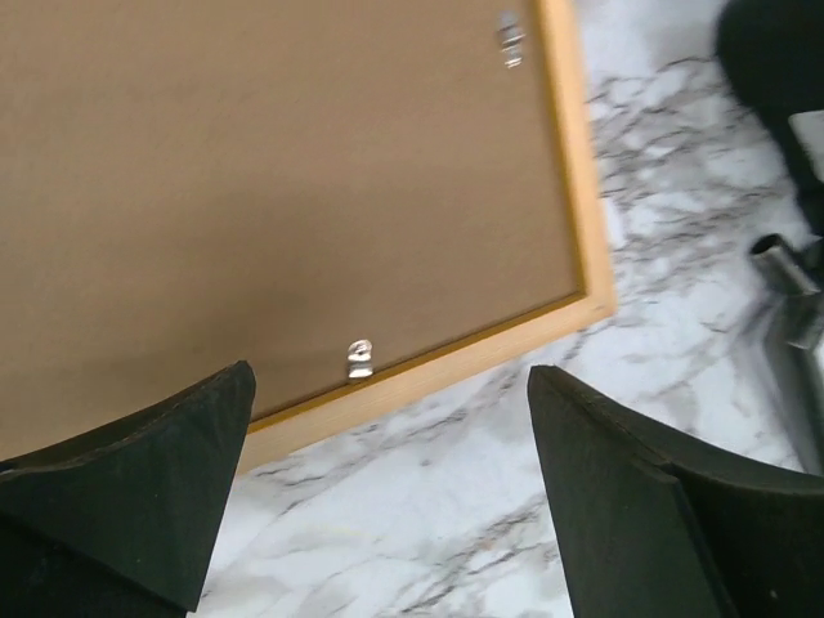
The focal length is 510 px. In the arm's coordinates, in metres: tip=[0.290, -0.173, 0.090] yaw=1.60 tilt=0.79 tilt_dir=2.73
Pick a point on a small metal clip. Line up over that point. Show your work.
Small metal clip: pixel (358, 354)
Going straight down, the gripper lands at: (336, 334)
Error right in the picture ~ 0.009 m
Error up in the picture ~ -0.009 m
Picture right, in the arm's axes = (cos(yaw), sin(yaw)) = (cos(1.60), sin(1.60)) = (-0.029, 1.000)
Picture up, in the arm's axes = (-sin(yaw), cos(yaw)) = (-1.000, -0.029)
Move = error right * picture right + error up * picture up = 0.009 * (-0.029, 1.000) + (-0.009) * (-1.000, -0.029) = (0.009, 0.009) m
Goal = tip + move = (0.290, -0.173) + (0.009, 0.009) = (0.299, -0.164) m
Length of the move = sqrt(0.009**2 + 0.009**2) = 0.013 m
Lined up before the move (within 0.02 m)? 0.013 < 0.02, so yes
